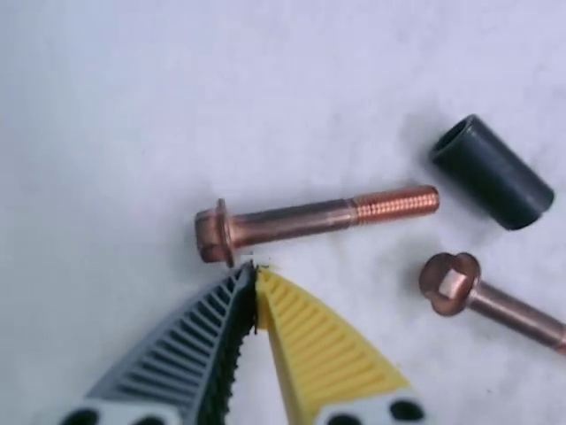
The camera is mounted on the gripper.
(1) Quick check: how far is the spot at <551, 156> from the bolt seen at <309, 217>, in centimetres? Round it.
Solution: Looks like 8 cm.
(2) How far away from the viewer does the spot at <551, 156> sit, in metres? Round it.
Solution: Around 0.12 m.
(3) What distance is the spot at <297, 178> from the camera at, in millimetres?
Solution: Maybe 118 mm.
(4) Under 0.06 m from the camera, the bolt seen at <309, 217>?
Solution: nope
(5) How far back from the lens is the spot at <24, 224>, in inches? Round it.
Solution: Depth: 5 in.
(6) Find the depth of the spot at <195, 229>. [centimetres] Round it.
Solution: 11 cm, roughly.
